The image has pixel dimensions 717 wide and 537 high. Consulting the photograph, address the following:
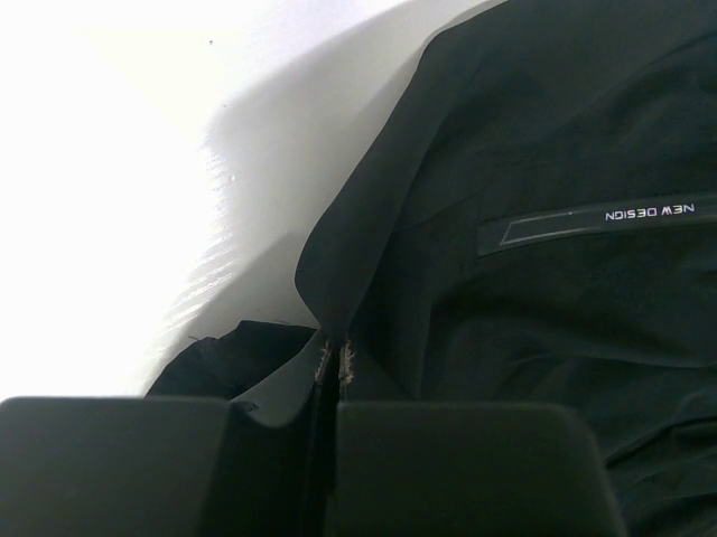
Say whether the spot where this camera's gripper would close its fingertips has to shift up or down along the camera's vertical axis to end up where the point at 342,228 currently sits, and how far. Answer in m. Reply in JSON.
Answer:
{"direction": "up", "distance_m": 0.032}

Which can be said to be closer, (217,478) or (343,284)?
(217,478)

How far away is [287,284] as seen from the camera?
18.1 cm

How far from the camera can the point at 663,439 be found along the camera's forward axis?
9.00 inches

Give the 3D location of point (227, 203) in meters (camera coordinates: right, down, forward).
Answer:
(-0.048, -0.026, 0.163)

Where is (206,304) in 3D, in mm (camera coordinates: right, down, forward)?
(-61, 13, 176)

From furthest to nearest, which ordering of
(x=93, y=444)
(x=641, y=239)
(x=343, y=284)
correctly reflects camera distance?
(x=641, y=239) > (x=343, y=284) > (x=93, y=444)

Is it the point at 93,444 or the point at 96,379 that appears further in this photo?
the point at 96,379

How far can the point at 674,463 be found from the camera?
230 millimetres

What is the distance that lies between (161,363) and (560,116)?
7.37 inches

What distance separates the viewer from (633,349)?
191 millimetres

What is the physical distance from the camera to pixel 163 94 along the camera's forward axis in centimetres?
14.5

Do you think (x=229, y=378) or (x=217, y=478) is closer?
(x=217, y=478)

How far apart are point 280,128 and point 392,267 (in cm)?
6.6

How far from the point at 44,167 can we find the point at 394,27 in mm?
128

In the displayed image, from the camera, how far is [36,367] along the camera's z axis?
17.0 cm

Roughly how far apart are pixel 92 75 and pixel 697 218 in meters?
0.235

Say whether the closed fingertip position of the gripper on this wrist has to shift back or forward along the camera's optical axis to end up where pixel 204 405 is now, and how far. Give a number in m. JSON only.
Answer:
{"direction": "back", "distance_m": 0.115}

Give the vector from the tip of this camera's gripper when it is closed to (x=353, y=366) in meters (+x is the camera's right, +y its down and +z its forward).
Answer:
(0.005, 0.004, -0.052)

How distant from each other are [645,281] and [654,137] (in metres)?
0.060

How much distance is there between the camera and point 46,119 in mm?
140

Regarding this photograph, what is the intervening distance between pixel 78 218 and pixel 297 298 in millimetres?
84

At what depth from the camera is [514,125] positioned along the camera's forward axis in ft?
0.543

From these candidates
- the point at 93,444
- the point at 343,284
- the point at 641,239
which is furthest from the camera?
the point at 641,239

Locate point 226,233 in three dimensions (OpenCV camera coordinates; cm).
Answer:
(-5.0, -1.5, 16.7)

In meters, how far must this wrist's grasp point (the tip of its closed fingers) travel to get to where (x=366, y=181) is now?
0.049

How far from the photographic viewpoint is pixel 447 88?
15.3 centimetres
